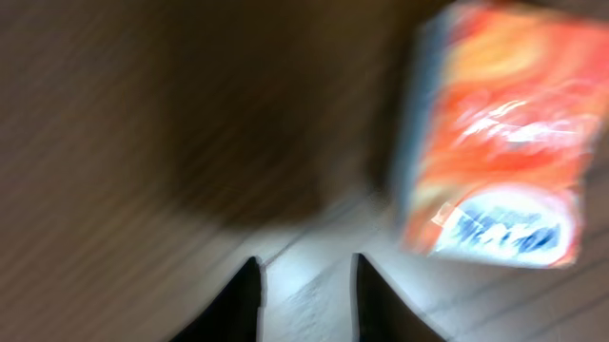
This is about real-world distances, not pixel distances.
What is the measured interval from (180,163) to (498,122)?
0.356 ft

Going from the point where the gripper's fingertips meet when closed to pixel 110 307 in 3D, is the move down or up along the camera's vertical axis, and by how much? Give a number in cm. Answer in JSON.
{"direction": "down", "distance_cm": 2.4}

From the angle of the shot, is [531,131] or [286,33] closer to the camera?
[531,131]

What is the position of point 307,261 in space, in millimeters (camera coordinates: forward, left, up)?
(126, -3, -38)

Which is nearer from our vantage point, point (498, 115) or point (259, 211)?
point (498, 115)

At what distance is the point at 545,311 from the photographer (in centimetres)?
13.0

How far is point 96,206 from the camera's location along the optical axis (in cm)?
12.1

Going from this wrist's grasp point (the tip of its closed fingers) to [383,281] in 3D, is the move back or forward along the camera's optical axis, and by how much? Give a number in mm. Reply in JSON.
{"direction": "back", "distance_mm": 20}

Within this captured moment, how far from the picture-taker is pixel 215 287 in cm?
12.8

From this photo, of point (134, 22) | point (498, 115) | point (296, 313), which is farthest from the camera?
point (296, 313)

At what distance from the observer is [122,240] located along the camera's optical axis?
124mm

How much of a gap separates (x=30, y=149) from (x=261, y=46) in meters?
0.097

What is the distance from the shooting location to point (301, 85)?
11.4cm

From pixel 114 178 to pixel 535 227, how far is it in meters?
0.147

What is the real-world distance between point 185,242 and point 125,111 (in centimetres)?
5.6

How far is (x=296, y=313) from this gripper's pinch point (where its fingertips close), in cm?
4.4

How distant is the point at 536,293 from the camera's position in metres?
0.129

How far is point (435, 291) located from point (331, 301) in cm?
4.4

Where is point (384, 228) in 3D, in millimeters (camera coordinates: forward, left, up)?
(124, -33, -24)

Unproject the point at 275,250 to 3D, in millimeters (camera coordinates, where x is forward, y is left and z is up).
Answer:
(125, 11, -33)

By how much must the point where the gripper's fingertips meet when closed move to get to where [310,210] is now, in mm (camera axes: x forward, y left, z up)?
(27, -4, 19)

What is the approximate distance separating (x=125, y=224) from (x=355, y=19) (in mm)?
118

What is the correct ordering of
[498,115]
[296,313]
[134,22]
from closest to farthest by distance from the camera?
[498,115]
[134,22]
[296,313]

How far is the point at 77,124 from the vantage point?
0.116m

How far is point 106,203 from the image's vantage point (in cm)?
12.1

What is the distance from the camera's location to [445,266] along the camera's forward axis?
12.7 centimetres
